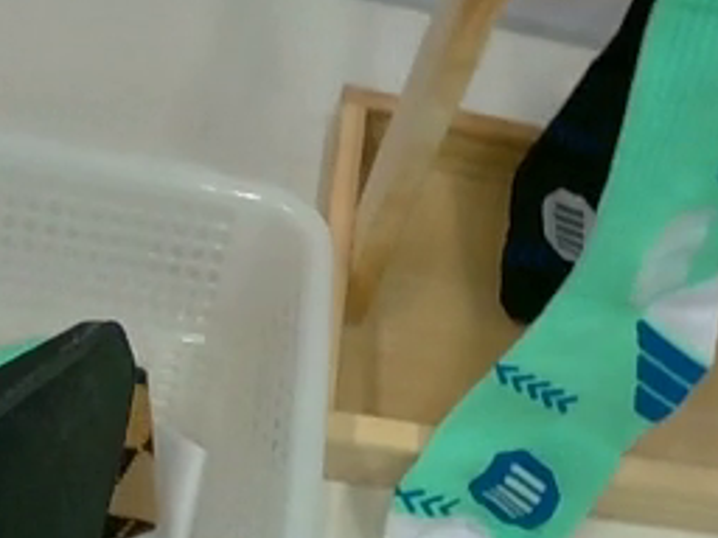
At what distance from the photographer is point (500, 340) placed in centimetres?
65.3

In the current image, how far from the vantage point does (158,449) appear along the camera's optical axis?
1.803ft

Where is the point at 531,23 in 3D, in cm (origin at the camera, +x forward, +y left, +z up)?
(83.0, -13.3, 18.9)

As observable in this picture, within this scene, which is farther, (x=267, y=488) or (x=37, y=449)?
(x=267, y=488)

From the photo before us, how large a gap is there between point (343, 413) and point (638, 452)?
17.4cm

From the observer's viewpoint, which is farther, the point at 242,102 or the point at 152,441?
the point at 242,102

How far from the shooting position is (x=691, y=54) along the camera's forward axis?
0.399 metres

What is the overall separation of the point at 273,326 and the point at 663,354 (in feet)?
0.624

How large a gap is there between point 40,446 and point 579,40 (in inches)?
30.28

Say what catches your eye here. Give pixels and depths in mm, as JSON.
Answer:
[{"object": "teal sock", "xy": [643, 290], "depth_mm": 490}, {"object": "white basket", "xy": [26, 191], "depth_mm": 543}]

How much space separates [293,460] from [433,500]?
102 mm

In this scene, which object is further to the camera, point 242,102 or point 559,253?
point 242,102

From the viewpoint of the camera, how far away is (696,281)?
51.4cm

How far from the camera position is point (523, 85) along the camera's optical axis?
2.576ft

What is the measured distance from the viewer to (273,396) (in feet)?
1.720

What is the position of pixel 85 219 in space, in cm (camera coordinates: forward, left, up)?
(55.6, 13.6, 2.5)

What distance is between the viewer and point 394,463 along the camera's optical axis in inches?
22.18

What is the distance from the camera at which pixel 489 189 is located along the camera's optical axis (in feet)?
2.347
